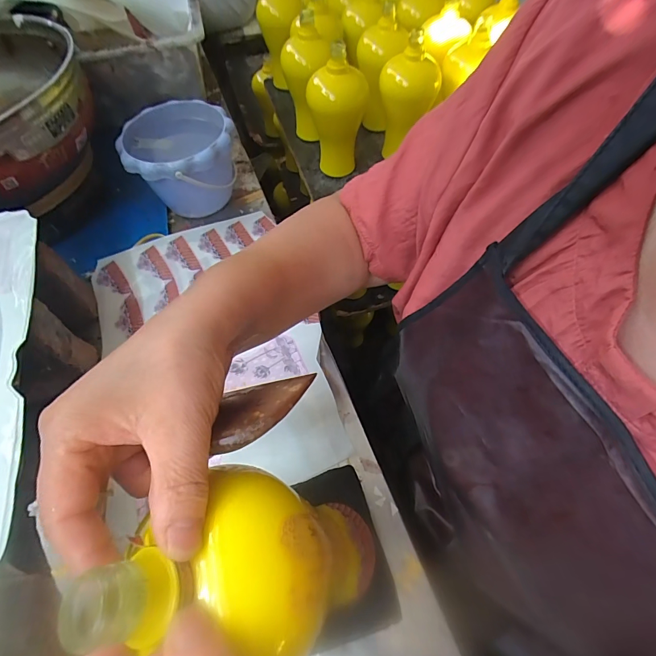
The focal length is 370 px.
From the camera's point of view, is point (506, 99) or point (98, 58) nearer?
point (506, 99)

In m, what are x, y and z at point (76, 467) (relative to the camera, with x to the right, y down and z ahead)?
(-0.107, 0.059, 0.160)

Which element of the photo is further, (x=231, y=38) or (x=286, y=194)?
(x=231, y=38)

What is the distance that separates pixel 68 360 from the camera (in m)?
0.407

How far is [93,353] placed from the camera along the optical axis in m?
0.450

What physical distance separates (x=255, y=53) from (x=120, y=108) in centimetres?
133.9

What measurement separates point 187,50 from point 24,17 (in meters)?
0.213

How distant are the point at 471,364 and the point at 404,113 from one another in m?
0.569

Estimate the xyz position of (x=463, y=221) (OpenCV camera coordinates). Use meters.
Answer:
(0.089, -0.070, 0.246)

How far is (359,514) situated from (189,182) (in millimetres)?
441

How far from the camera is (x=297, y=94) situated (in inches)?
25.84

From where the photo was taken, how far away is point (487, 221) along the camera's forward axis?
233 mm

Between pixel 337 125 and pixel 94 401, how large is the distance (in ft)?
2.067

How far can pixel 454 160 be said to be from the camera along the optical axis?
23.8 centimetres

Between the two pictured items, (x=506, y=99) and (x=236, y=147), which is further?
(x=236, y=147)

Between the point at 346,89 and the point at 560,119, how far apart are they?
1.666ft

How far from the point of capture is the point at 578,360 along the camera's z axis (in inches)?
8.04

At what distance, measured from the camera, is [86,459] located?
0.531ft

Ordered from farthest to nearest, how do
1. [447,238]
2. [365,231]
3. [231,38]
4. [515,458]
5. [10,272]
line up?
[231,38] > [10,272] > [365,231] > [447,238] > [515,458]

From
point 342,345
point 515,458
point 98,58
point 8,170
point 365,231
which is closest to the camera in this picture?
point 515,458

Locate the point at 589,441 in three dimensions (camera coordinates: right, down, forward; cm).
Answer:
(13.6, 5.9, 19.4)

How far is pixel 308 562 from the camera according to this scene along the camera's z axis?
166mm

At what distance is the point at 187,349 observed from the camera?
0.581 ft
